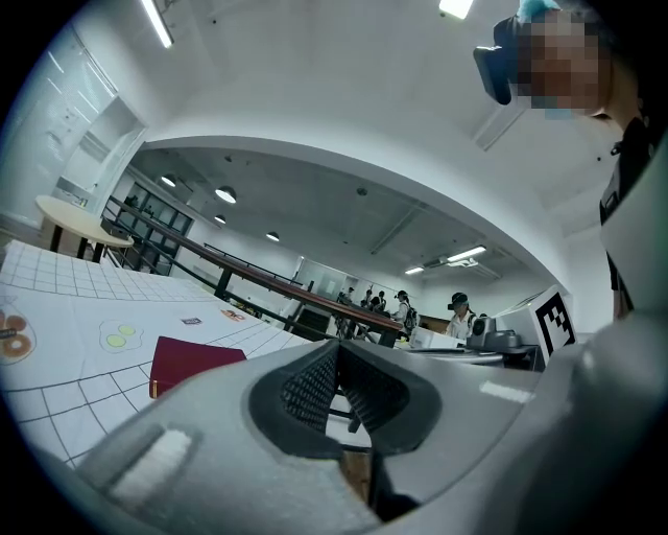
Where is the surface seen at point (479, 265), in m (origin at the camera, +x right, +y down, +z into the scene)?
(3.587, 0.034, 3.126)

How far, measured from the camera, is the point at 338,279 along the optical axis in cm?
551.3

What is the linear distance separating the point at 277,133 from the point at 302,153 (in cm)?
35.1

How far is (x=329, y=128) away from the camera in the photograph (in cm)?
125.9

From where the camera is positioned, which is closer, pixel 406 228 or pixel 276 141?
pixel 276 141

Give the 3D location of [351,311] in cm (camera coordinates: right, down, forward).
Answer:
(10.2, 30.8, 99.8)

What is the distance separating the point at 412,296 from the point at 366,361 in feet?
20.45

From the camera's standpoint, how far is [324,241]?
18.508 feet

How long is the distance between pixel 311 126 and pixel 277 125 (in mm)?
365

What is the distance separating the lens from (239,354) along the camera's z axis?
13.57 inches

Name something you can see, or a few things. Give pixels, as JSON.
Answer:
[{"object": "book", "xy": [192, 359]}]

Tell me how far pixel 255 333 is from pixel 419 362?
0.71m

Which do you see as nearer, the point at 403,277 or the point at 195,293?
the point at 195,293

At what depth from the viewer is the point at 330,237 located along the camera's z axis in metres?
5.58

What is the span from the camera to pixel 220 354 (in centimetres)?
30.2

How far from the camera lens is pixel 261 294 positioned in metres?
5.41

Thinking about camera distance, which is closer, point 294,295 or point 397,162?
point 294,295

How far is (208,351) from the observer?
287 millimetres
